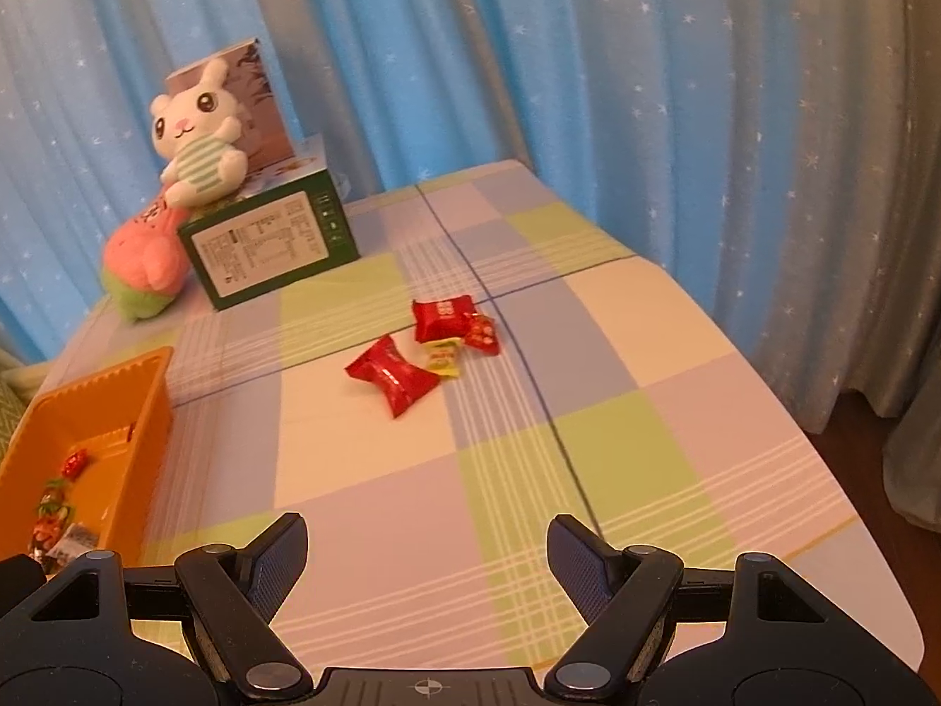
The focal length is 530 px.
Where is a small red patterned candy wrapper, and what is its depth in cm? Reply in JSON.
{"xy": [379, 365], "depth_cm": 43.9}
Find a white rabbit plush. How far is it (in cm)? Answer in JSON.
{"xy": [195, 123], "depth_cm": 54.7}
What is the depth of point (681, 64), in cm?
68.8
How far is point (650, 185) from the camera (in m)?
0.835
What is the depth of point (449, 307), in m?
0.486
